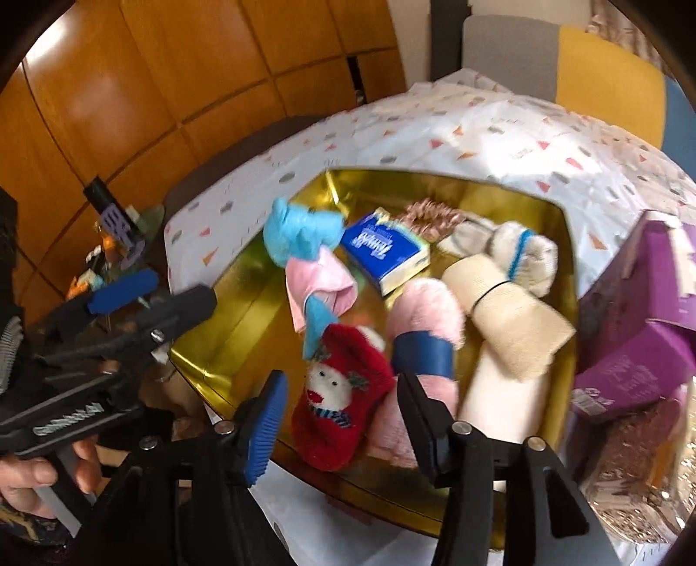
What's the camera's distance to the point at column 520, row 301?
15 cm
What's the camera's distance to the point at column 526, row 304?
14 cm
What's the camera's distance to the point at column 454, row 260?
23 cm
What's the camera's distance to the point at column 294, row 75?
76 cm
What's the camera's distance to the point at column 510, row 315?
14 cm
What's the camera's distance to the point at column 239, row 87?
67 cm
